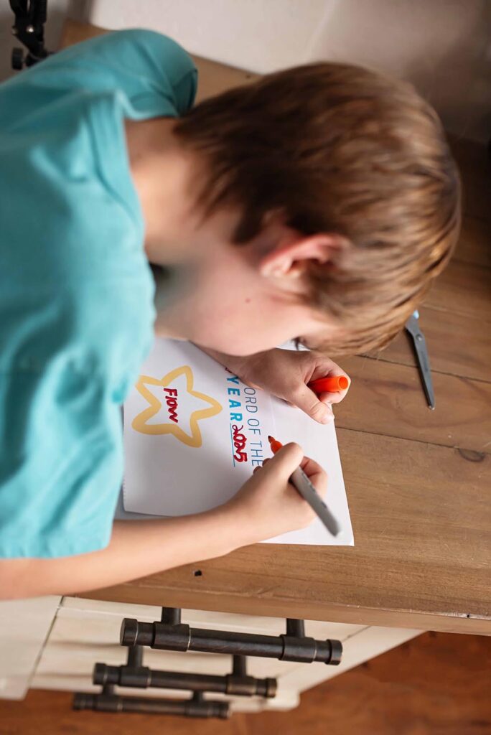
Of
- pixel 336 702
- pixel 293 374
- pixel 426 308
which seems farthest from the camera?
pixel 336 702

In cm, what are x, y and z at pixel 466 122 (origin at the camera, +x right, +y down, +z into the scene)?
(39, -43, 123)

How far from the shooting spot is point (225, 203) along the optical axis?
503 mm

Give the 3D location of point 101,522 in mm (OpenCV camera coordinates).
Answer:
(-112, 121, 541)

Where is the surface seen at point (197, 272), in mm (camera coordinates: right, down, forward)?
(-38, -74, 540)

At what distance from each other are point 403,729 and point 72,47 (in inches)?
51.1

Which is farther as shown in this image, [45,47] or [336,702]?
[336,702]

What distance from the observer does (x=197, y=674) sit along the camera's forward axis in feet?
2.94

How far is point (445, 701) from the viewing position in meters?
1.40

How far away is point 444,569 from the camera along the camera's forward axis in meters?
0.71

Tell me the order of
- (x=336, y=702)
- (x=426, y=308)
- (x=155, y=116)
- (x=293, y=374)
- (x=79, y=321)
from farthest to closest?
(x=336, y=702), (x=426, y=308), (x=293, y=374), (x=155, y=116), (x=79, y=321)

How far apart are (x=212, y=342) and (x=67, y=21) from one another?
68 centimetres

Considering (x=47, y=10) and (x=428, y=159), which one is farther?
(x=47, y=10)

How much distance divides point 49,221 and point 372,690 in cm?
123

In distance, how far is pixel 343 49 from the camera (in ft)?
3.68

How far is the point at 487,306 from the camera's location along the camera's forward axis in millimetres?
982

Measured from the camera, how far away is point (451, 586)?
70cm

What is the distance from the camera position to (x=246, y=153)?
0.49 m

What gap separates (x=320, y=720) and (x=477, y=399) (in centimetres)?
76

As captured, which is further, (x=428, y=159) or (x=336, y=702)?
(x=336, y=702)

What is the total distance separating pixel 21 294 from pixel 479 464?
1.87 ft

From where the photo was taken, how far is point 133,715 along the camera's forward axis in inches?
48.1

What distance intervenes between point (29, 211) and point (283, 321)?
0.22 metres
